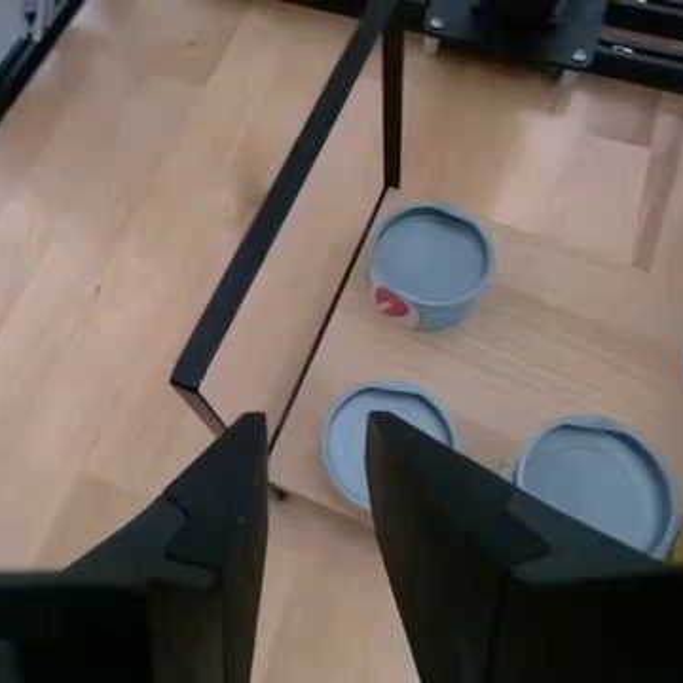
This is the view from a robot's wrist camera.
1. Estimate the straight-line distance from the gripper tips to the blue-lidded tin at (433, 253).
~0.245 meters
